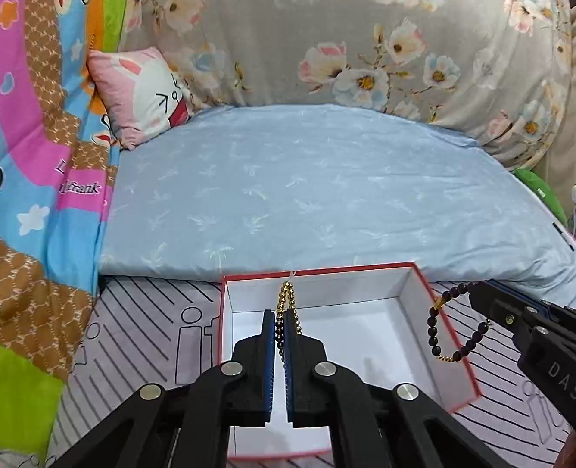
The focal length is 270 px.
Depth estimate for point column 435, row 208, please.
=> 46.9 centimeters.
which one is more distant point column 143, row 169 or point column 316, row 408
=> Point column 143, row 169.
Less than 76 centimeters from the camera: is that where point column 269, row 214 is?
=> Yes.
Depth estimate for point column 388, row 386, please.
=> 23.5 centimeters.
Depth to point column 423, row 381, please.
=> 23.6 centimeters.
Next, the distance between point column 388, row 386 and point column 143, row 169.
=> 61.8 centimeters.
